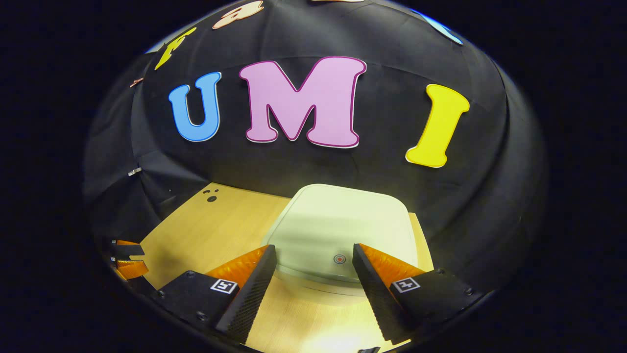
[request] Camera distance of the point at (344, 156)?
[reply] around 17.7 in
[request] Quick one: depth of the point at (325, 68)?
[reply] around 11.2 in
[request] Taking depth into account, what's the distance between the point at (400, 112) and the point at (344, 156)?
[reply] around 8.6 in
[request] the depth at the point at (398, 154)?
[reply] around 15.8 in
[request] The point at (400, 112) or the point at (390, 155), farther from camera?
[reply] the point at (390, 155)
